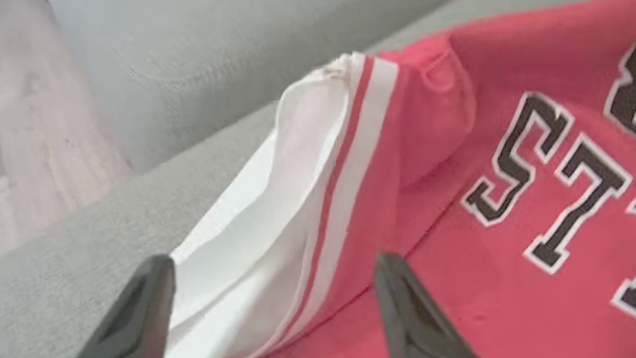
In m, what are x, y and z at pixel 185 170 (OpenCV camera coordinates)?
(-0.079, -0.005, 0.297)

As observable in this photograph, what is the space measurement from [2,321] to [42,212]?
73.4 centimetres

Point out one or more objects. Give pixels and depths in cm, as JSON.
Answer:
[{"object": "garment", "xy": [588, 248], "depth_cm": 18.9}, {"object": "white sleeve", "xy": [249, 228], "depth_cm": 15.8}]

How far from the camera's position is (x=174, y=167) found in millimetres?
305

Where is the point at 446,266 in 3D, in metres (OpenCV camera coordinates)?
(0.049, 0.034, 0.196)

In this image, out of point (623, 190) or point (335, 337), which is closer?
point (335, 337)

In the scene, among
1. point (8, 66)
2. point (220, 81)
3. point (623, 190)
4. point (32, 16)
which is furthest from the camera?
point (32, 16)

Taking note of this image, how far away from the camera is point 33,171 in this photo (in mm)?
980

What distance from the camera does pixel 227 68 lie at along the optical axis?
1.560 feet

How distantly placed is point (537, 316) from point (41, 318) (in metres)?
0.22

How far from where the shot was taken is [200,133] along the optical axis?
0.48m

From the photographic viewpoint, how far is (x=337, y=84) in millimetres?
172

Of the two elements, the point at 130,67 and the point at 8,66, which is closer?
the point at 130,67

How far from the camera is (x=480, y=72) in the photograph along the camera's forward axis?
211 millimetres

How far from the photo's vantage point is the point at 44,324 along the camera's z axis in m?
0.22

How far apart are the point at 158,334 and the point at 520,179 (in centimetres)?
17.8

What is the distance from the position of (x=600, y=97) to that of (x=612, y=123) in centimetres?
1.4

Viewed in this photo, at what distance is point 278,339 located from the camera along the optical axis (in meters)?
0.17
